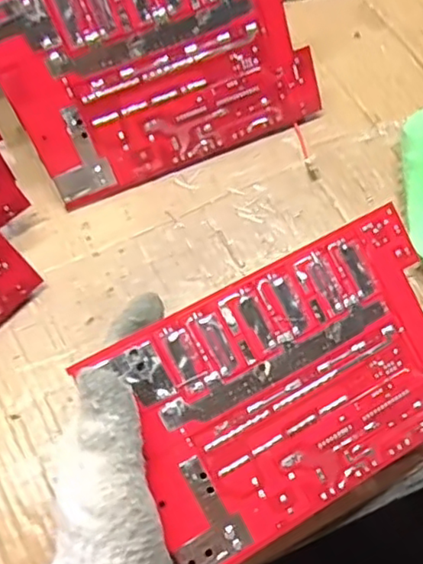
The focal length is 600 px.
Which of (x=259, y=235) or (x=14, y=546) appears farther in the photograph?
(x=259, y=235)

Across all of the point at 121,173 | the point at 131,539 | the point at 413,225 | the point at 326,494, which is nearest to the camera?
the point at 131,539

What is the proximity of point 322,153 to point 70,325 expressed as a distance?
0.710 feet

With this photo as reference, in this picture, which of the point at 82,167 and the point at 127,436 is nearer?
the point at 127,436

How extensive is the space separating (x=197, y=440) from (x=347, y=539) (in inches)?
11.45

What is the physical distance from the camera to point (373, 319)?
330mm

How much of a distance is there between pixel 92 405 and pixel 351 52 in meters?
0.36

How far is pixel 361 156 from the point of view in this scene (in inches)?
17.63

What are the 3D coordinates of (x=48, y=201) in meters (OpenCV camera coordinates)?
(-0.111, -0.053, 0.442)

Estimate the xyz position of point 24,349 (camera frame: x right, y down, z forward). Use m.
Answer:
(-0.118, 0.044, 0.393)

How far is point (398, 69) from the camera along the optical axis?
482mm

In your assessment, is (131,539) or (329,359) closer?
(131,539)

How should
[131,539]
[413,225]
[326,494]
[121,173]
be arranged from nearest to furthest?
[131,539], [326,494], [413,225], [121,173]

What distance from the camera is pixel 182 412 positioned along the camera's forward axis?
0.984 feet

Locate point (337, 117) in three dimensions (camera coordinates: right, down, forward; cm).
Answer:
(9.5, -12.1, 46.3)

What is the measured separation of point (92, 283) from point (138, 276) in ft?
0.10

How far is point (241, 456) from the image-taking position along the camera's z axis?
0.30 m

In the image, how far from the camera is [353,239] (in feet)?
1.10

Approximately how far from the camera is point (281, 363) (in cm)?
31.5

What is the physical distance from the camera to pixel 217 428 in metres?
0.30

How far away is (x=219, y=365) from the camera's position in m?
0.31

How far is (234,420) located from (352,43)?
1.100ft

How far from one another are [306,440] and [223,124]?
240 millimetres
